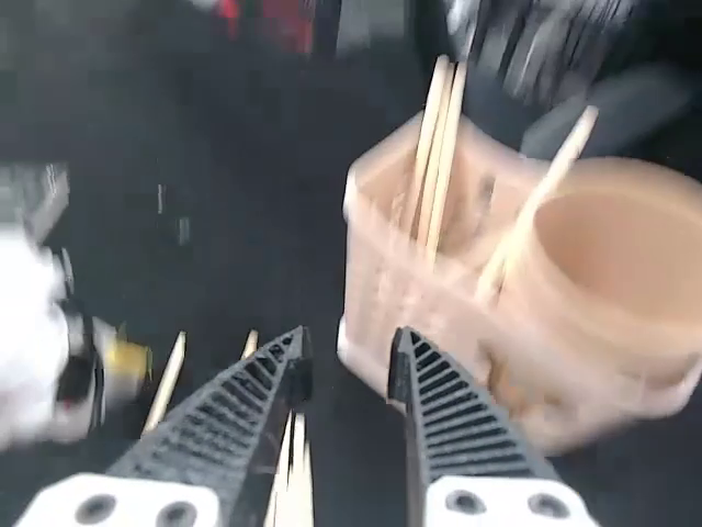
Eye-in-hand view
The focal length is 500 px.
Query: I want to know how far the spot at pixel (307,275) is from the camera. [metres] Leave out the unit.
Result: 0.346
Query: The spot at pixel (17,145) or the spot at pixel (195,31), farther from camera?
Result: spot at pixel (195,31)
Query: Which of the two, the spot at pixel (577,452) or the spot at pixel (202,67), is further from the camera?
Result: spot at pixel (202,67)
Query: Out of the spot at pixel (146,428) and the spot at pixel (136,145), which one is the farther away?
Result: spot at pixel (136,145)
